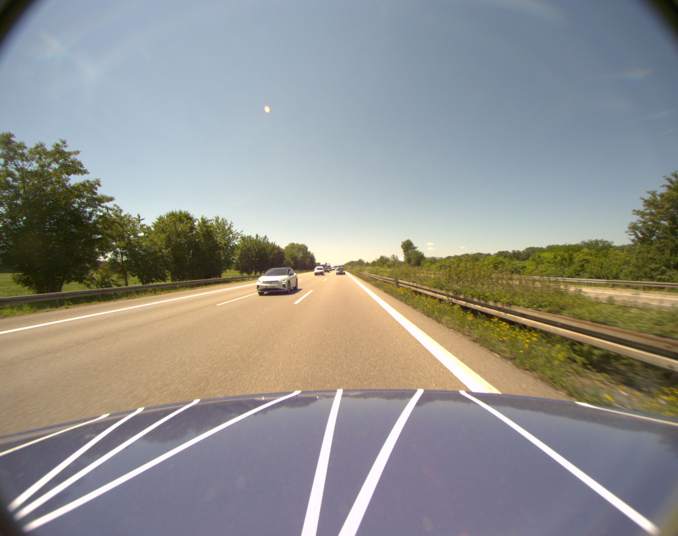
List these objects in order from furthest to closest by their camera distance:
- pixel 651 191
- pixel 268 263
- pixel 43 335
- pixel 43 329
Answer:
pixel 268 263 > pixel 651 191 > pixel 43 329 > pixel 43 335

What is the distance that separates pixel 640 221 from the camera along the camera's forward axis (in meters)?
21.0

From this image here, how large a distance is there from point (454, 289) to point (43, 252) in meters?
22.0

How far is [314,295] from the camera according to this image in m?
14.1

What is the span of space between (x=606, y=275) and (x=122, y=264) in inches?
1780

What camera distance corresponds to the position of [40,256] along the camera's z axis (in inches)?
554

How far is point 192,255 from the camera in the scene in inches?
1128

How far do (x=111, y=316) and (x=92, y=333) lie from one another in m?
3.26

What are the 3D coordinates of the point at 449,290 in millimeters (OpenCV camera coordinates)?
(3190, 573, 6937)

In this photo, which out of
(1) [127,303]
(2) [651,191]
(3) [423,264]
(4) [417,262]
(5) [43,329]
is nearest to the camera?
(5) [43,329]

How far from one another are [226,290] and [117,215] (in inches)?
504

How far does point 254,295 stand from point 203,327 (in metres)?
7.93

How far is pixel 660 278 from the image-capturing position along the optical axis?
18.7 m

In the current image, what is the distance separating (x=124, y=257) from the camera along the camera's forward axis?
22218 mm

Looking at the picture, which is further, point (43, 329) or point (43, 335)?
point (43, 329)

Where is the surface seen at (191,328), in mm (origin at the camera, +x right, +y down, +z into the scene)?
(-4317, 1682, 6922)

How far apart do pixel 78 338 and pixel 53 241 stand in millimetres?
13422

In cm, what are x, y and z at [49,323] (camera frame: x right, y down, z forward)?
(-1025, 185, 838)

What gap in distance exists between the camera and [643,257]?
20322mm

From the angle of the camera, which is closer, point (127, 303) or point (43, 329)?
point (43, 329)

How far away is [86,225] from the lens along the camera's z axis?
15.9 m

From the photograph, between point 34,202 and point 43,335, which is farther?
point 34,202

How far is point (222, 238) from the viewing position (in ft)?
109
